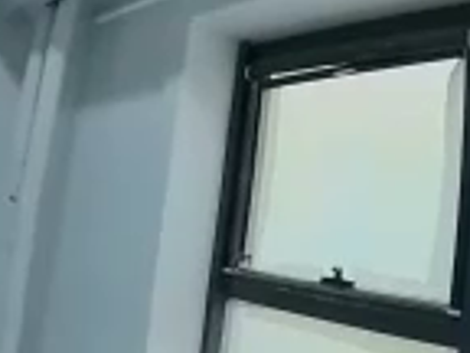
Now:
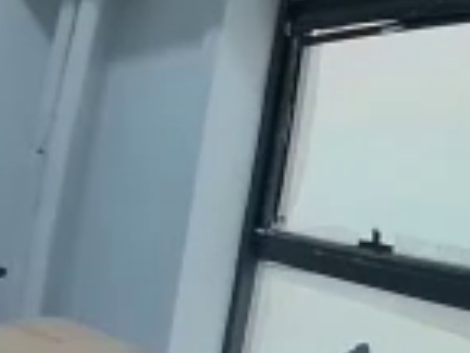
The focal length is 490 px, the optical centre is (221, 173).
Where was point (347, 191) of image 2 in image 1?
[307, 229]
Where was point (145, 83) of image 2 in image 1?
[111, 129]
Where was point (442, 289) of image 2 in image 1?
[400, 322]
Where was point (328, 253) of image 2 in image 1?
[292, 290]
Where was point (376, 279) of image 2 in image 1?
[339, 314]
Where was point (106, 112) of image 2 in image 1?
[75, 158]
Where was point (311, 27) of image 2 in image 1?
[270, 71]
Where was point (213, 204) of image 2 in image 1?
[180, 246]
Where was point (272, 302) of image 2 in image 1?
[241, 340]
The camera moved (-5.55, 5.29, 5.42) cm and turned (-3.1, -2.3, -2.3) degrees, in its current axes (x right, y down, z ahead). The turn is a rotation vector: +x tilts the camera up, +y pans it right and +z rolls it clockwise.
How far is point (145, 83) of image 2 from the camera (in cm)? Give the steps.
In image 1: (111, 129)
Lens distortion: small
Without the rotation = (111, 129) rotated by (3.1, 2.3, 2.3) degrees = (133, 99)
Disparity in y = 99 - 83 = 16 px
Pixels from centre = 99 - 173 = -74 px
Depth = (focal length * move down - pixels from centre * move ahead) / disparity = (490 * 5.29 - (-74) * 5.42) / 16 = (2592.1 - (-401.08)) / 16 = 2993.18 / 16 = 187.1 cm
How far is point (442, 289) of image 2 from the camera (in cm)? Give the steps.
In image 1: (400, 322)
Lens distortion: too large to triangulate
Estimated depth: about 121.1 cm
